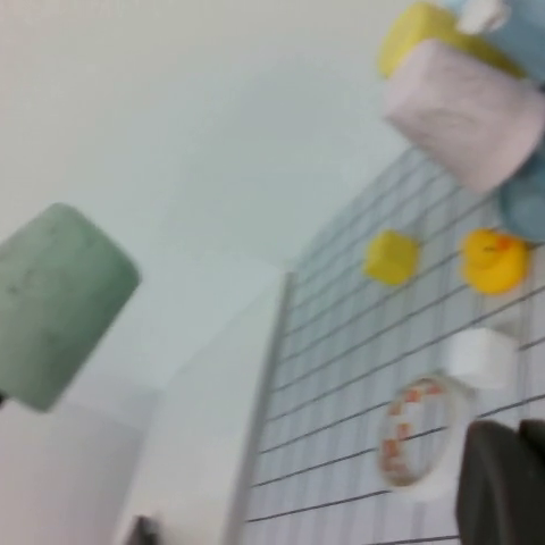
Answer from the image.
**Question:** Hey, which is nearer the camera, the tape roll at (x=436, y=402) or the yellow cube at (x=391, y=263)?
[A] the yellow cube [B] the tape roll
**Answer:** [B]

